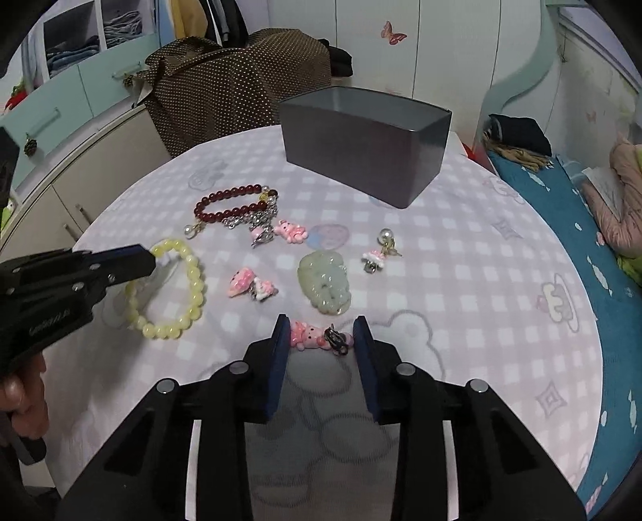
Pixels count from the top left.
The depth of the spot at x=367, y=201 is 19.9 cm.
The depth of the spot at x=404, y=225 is 17.9 cm.
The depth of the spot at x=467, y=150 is 102.6 cm.
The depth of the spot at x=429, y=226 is 17.7 cm.
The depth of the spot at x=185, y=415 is 6.1 cm.
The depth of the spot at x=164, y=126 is 66.3 cm.
